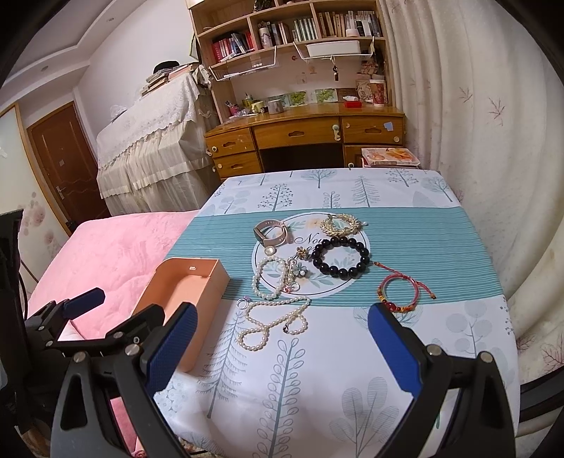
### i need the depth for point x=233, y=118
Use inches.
53.1 inches

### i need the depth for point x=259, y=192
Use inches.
22.0 inches

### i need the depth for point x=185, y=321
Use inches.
3.9 inches

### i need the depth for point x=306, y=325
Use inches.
10.6 inches

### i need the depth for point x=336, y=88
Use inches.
48.2 inches

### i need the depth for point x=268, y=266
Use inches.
14.2 inches

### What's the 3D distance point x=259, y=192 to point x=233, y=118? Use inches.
44.8 inches

